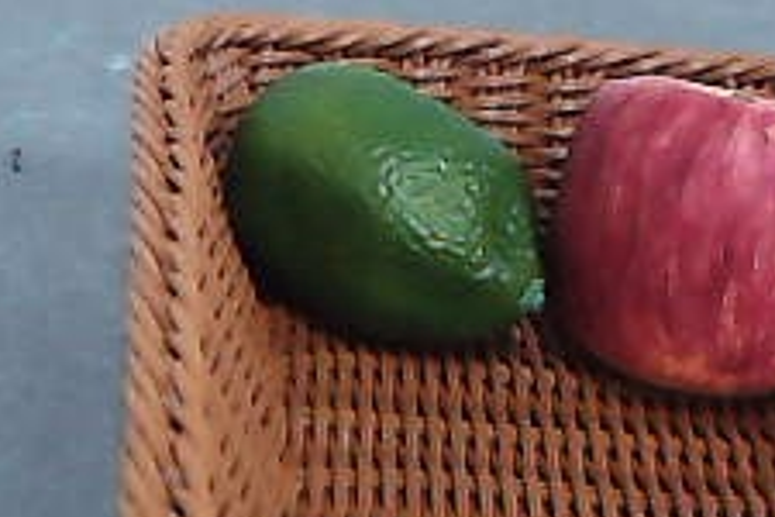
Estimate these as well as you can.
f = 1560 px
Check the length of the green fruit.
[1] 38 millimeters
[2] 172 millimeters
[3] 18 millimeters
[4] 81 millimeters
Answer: [4]
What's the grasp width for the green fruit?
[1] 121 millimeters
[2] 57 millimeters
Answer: [2]
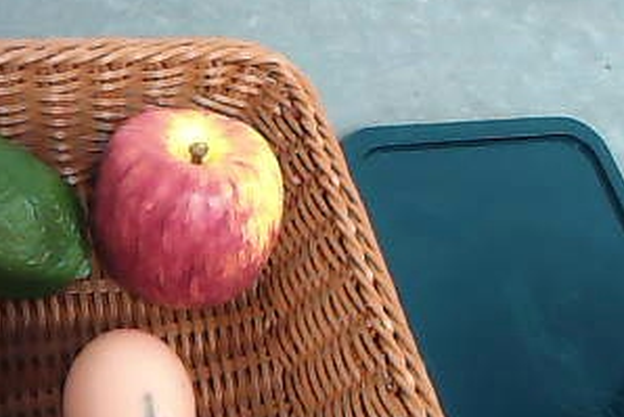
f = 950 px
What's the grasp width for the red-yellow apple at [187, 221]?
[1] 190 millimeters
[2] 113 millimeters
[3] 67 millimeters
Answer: [3]
